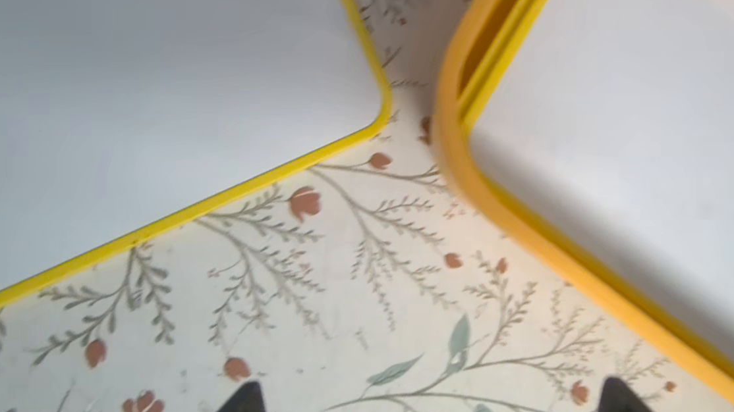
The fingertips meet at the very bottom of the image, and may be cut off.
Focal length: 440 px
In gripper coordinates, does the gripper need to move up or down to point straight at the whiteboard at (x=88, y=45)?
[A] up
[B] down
A
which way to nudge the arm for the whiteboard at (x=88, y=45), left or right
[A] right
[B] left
B
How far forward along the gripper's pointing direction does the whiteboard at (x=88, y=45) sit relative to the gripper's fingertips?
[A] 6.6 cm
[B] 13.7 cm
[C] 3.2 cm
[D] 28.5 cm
B
